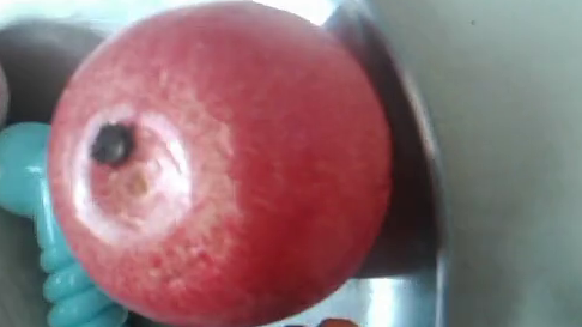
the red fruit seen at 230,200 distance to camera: 11 cm
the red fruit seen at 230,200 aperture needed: 7 cm
